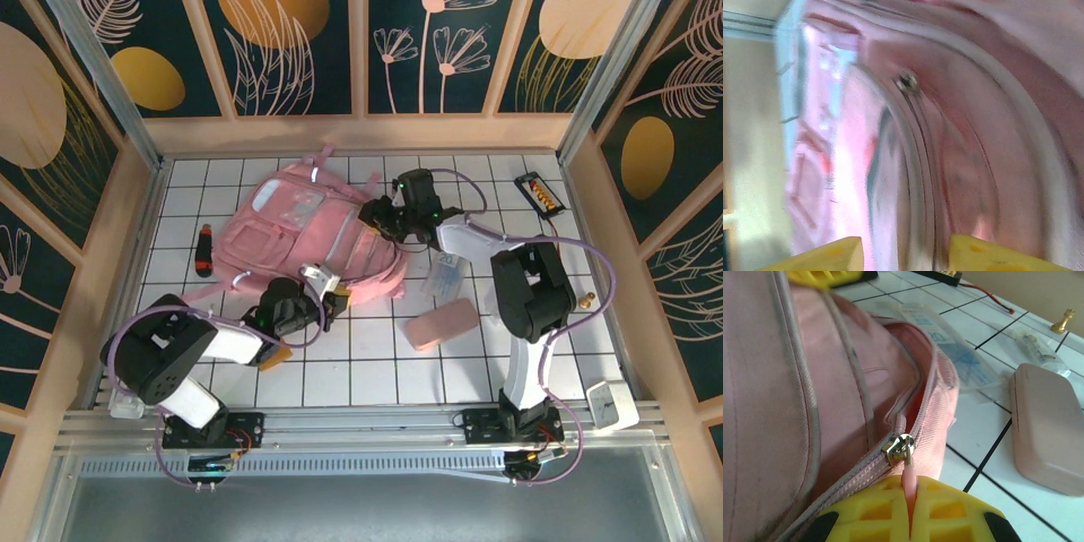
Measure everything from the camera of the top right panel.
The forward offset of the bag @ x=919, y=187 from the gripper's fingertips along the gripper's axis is 1.5 cm.
